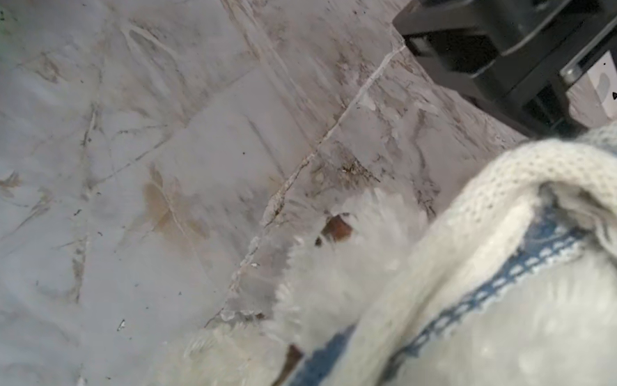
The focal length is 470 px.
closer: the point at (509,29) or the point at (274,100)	the point at (509,29)
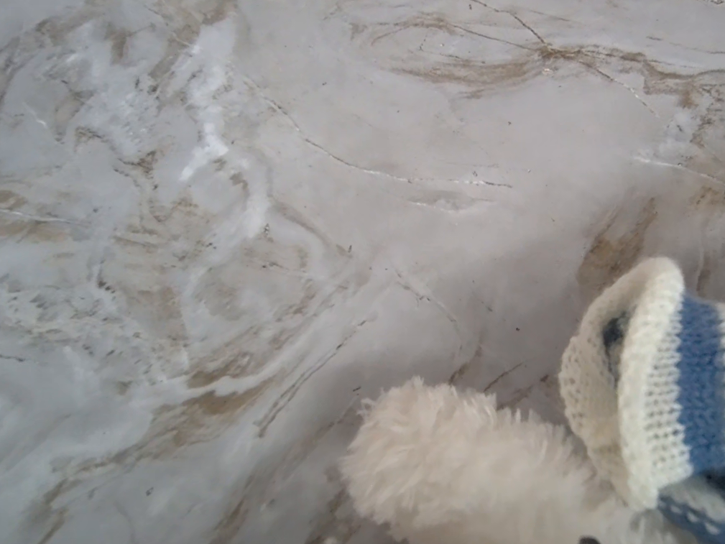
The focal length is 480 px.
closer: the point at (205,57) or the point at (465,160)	the point at (465,160)
